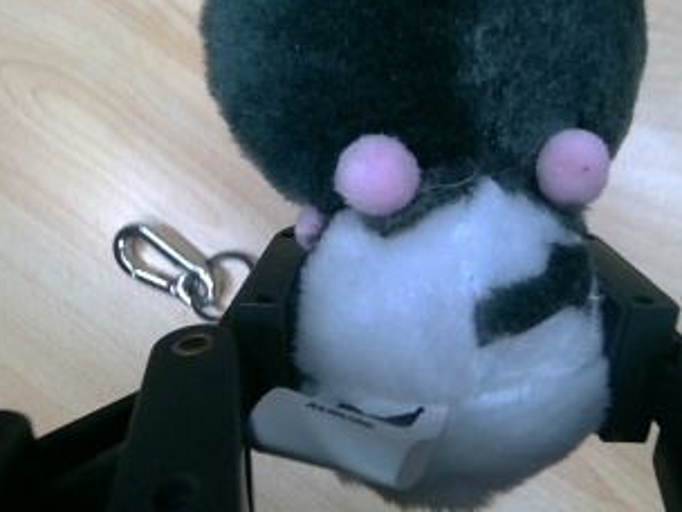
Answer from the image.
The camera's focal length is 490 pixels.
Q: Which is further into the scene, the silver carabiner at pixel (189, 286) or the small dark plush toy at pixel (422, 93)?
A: silver carabiner
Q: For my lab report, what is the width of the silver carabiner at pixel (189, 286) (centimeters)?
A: 1.8
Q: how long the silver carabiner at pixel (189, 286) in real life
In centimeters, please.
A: 5.0
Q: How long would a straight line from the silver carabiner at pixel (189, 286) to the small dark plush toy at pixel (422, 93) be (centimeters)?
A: 17.5
